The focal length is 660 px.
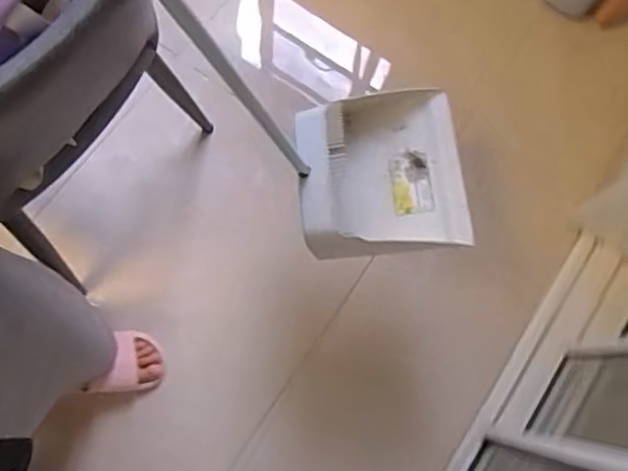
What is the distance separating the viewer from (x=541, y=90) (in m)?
1.661

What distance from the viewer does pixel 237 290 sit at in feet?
4.325

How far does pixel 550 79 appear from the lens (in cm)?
163.5

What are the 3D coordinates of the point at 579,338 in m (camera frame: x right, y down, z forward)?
(0.483, 0.180, 1.302)

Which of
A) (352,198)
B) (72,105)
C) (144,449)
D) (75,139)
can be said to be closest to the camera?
(72,105)

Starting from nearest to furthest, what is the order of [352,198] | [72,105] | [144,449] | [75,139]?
[72,105] → [75,139] → [352,198] → [144,449]

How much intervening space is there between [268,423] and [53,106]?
784 millimetres

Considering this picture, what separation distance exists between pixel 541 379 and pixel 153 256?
2.462 ft

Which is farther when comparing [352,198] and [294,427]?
[294,427]

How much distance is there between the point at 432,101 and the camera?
3.469 ft

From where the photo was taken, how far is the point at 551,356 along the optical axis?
4.227 feet

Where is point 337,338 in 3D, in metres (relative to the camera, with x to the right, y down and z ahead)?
(0.041, 0.190, 1.311)

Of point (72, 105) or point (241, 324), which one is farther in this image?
point (241, 324)

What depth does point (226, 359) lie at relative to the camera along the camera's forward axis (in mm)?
1307

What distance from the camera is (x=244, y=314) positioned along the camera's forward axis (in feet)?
4.330

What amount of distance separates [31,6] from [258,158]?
75.2 cm

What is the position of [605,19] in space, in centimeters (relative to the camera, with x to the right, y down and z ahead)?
(66.1, -49.5, 149.7)

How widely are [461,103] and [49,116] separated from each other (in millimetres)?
1306

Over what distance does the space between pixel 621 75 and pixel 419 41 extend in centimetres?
50.1

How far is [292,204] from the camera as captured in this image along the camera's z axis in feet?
4.277

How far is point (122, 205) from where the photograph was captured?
4.217ft

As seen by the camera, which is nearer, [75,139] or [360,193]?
[75,139]

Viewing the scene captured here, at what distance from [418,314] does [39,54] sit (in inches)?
36.11
